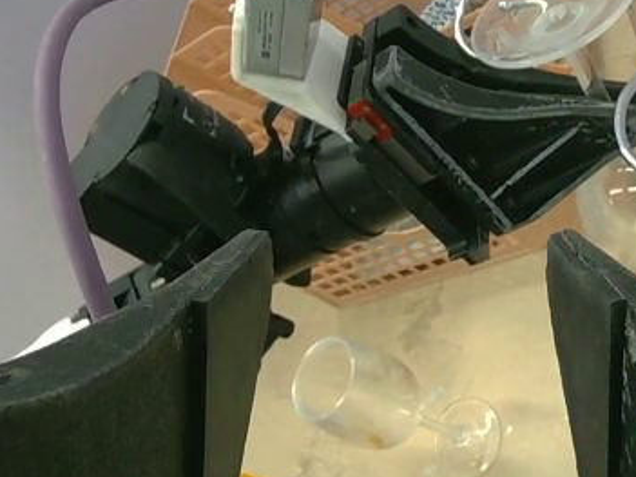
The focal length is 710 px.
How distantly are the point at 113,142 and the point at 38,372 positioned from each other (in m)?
0.236

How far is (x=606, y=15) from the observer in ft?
0.814

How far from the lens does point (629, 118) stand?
281 mm

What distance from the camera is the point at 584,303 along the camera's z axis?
114 millimetres

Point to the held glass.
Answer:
[551,6]

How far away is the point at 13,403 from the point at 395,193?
240 millimetres

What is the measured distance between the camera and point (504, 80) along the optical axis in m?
0.292

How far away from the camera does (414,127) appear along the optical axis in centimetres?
27.8

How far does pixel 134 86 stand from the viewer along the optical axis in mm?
316

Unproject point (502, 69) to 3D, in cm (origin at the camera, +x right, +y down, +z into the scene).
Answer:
(7.9, -7.2, 29.5)

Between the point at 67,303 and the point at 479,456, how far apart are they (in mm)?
470

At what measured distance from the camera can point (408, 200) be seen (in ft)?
0.974

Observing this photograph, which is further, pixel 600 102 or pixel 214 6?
pixel 214 6

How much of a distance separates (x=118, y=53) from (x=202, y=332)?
82.5 centimetres

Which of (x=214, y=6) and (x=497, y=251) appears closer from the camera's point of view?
(x=497, y=251)

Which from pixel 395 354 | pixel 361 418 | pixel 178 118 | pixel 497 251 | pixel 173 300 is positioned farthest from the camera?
pixel 395 354

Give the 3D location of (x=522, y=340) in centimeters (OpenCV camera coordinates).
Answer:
(17.9, 8.9, 61.5)

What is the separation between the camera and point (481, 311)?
2.162 feet
